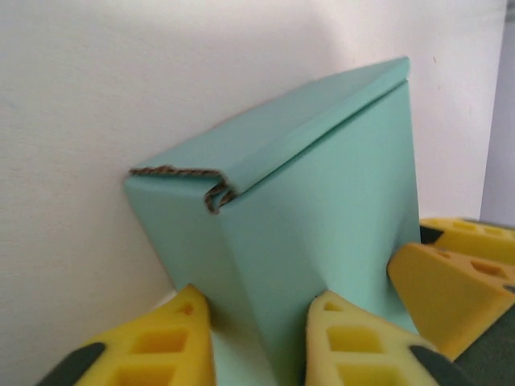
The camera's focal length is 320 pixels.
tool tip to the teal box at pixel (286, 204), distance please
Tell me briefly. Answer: It's 0.038 meters.
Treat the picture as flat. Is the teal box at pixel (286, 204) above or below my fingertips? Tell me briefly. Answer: The teal box at pixel (286, 204) appears above the fingertips in the picture.
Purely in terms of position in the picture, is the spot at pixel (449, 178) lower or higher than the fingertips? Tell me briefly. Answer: In the picture, the spot at pixel (449, 178) appears higher than the fingertips.
